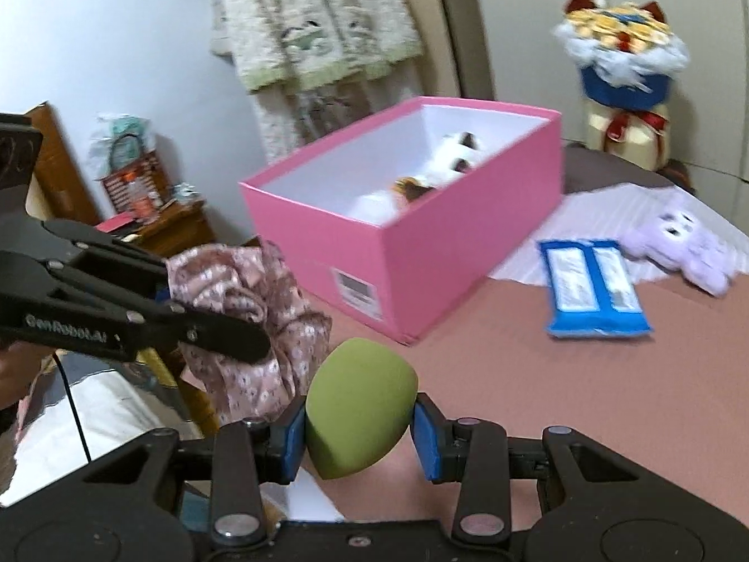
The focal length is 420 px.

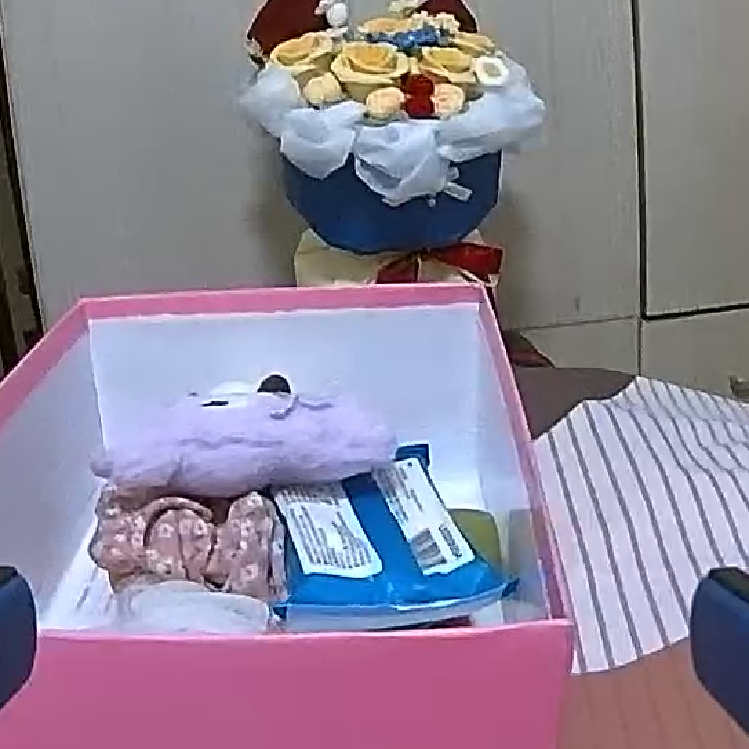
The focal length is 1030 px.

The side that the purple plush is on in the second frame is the left.
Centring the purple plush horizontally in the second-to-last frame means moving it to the left.
